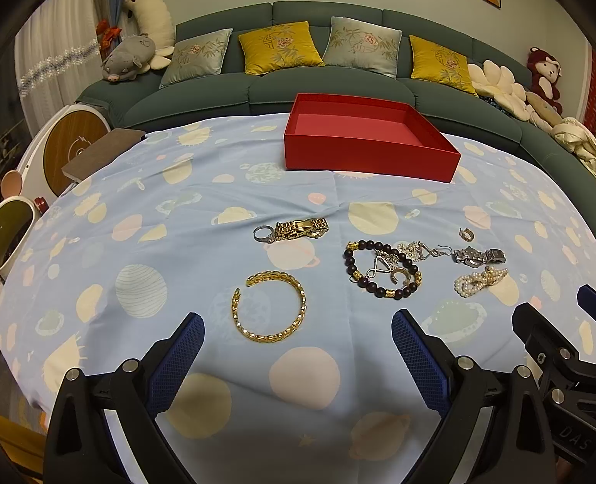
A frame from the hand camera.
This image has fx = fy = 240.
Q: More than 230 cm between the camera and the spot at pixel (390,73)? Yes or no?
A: No.
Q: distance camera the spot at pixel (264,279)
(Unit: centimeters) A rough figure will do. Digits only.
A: 19
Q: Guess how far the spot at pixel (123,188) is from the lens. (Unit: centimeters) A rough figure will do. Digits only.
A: 28
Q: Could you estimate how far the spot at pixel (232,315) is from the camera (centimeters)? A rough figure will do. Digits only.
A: 17
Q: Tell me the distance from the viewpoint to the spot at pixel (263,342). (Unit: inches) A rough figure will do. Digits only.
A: 6
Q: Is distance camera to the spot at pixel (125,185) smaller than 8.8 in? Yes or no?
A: No.
